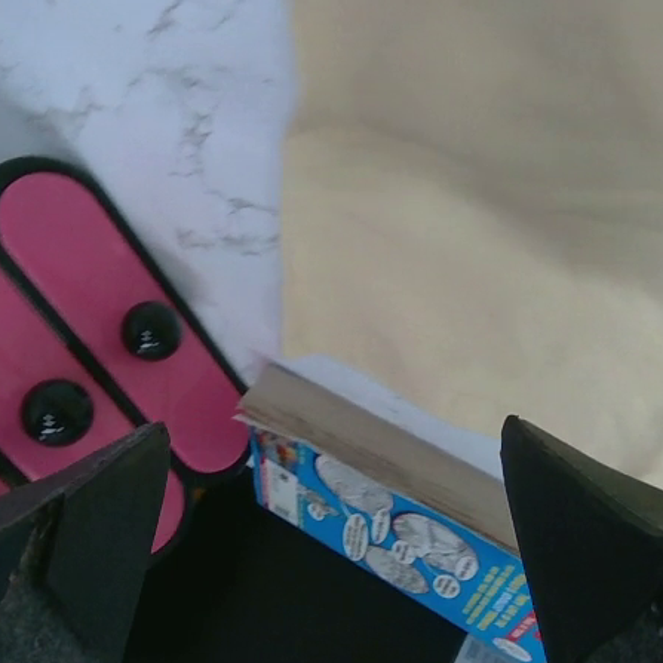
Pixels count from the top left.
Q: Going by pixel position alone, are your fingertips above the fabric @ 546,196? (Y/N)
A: N
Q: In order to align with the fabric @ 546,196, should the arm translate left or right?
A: right
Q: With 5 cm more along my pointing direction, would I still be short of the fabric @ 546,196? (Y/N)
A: Y
